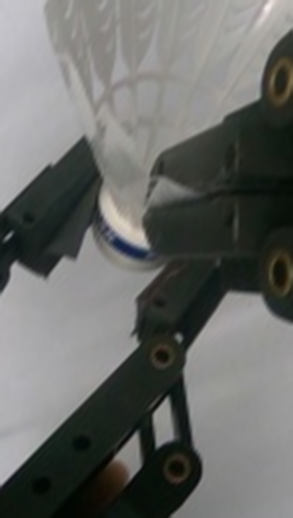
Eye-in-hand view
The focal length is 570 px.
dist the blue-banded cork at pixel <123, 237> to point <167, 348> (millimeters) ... 26
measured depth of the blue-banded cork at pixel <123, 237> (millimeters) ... 125
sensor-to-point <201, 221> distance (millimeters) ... 88
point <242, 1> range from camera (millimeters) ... 125
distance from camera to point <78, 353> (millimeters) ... 258
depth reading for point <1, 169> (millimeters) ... 249
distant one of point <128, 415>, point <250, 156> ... point <128, 415>
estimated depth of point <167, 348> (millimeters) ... 119
